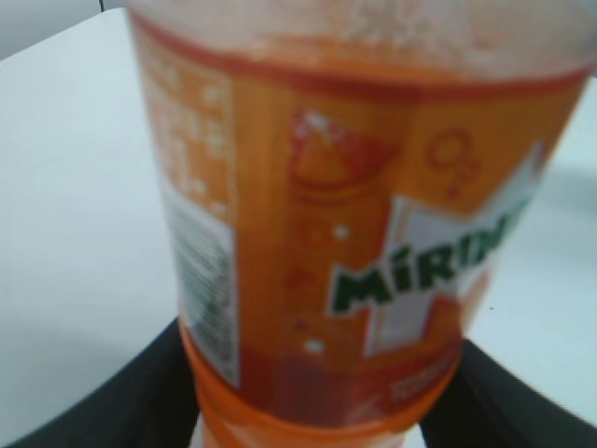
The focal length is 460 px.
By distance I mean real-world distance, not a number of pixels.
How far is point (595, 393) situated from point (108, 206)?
0.841 ft

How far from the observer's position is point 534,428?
0.229 ft

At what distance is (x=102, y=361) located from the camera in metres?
0.189

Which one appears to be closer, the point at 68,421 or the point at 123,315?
the point at 68,421

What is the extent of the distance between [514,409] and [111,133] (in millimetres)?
315

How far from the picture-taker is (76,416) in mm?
74

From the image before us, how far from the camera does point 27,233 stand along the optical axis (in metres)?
0.243

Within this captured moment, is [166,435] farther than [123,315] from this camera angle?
No

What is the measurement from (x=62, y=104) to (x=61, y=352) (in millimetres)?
230

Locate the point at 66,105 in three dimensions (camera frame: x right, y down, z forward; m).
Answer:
(-0.177, -0.079, 0.354)

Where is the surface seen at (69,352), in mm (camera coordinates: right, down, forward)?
(-95, 59, 192)

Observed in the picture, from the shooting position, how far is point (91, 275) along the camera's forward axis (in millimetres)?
224

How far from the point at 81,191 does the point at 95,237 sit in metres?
0.044

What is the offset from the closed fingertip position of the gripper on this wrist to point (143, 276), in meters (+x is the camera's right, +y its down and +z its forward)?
(-0.079, -0.002, 0.106)

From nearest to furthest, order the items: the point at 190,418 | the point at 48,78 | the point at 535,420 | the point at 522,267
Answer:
the point at 535,420 → the point at 190,418 → the point at 522,267 → the point at 48,78

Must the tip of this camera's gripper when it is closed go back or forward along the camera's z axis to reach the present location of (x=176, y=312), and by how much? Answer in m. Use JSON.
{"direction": "forward", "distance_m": 0.091}

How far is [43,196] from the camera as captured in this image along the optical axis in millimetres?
267

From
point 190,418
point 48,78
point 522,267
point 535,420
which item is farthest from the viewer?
point 48,78

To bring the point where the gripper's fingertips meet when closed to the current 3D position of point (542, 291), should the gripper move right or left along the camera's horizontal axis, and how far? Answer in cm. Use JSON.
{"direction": "right", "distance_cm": 12.2}

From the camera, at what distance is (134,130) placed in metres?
0.337

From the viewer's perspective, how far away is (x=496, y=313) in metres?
0.223

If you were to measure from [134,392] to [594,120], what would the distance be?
428 mm

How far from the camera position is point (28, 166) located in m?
0.288

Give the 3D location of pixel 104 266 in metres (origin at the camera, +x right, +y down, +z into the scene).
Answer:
(-0.097, 0.029, 0.229)

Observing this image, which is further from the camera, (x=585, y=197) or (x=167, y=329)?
(x=585, y=197)

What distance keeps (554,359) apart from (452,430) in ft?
0.465

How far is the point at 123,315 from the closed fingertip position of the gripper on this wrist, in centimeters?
12.0
